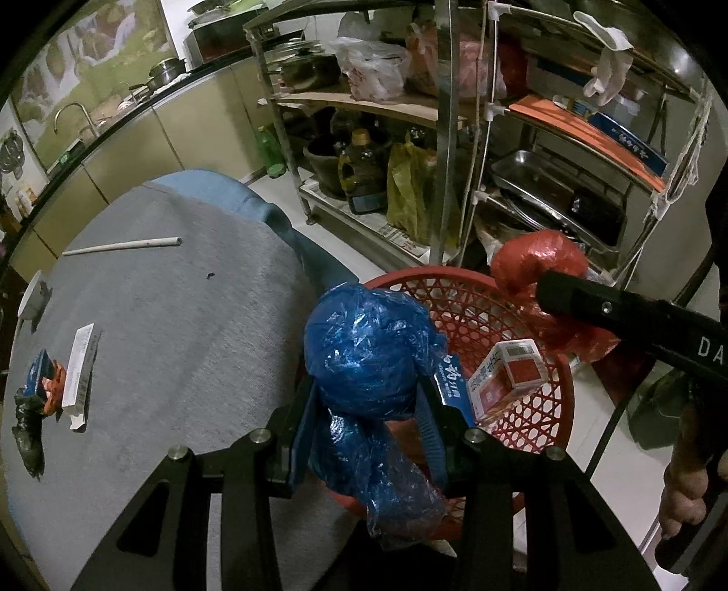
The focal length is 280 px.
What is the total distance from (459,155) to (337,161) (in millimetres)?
414

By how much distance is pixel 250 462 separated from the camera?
0.067 m

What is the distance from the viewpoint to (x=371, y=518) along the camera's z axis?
10.5cm

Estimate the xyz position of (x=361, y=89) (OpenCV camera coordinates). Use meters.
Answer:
(-0.002, -0.465, 0.447)

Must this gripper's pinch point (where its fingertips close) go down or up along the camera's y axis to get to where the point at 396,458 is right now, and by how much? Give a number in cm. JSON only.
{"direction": "down", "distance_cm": 3.5}

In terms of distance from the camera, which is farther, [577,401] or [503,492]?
[577,401]

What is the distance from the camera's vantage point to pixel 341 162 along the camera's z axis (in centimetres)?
69.8

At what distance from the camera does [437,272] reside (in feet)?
0.879

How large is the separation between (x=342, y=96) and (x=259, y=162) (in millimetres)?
1045

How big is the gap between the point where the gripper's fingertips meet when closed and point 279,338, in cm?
8.5

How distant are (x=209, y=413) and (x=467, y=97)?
563 millimetres

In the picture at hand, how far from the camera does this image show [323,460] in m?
0.111

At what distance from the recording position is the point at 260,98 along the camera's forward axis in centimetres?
106.5

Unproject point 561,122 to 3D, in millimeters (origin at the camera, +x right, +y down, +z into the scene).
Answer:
(307, -291, 270)

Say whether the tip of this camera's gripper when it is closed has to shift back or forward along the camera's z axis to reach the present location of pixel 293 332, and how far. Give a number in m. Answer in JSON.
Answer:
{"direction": "forward", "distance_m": 0.072}

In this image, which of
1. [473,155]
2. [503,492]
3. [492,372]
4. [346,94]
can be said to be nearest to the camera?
[503,492]

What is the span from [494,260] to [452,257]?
21.76 inches

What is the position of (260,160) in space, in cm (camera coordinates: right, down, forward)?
(-57.8, -86.4, 134.9)

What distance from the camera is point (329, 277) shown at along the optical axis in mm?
393

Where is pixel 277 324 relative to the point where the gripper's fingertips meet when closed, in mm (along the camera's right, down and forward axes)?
(-60, -26, 63)

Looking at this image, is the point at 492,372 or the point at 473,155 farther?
the point at 473,155

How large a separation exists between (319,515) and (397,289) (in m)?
0.219

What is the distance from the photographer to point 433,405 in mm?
95

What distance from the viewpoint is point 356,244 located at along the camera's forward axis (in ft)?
3.432

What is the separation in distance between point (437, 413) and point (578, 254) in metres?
0.113

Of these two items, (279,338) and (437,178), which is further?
(437,178)

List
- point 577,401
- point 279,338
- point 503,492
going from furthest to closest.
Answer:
point 577,401 > point 279,338 > point 503,492
